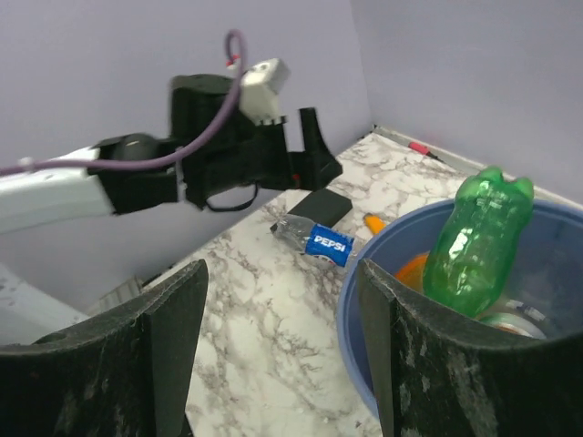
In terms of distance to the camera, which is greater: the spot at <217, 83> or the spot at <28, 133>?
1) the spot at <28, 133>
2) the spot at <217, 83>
1
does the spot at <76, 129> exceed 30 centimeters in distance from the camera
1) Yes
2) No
1
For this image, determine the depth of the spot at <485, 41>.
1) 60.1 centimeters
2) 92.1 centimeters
1
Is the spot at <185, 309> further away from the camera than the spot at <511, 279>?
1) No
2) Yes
1
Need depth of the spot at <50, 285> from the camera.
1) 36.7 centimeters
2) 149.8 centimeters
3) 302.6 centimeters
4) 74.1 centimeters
4
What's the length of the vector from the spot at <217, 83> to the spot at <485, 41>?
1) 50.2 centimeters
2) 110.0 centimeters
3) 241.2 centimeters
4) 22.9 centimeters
1
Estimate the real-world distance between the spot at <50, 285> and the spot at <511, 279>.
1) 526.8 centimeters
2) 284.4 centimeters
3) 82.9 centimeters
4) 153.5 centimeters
3
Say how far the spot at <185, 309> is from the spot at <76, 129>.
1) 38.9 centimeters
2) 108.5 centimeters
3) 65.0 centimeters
3
